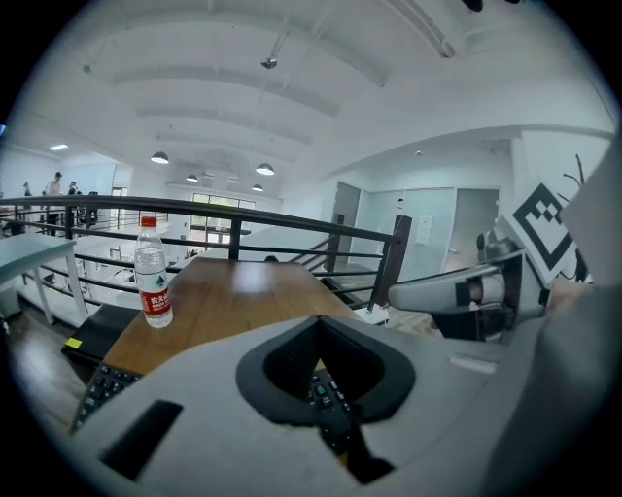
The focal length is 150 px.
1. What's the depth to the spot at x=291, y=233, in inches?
95 in
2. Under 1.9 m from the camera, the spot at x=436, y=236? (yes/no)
no
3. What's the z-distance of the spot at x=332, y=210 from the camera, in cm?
389 cm
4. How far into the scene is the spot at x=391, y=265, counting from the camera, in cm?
161 cm
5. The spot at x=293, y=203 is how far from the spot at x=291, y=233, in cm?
328 cm
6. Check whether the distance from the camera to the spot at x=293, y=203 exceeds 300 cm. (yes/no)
yes
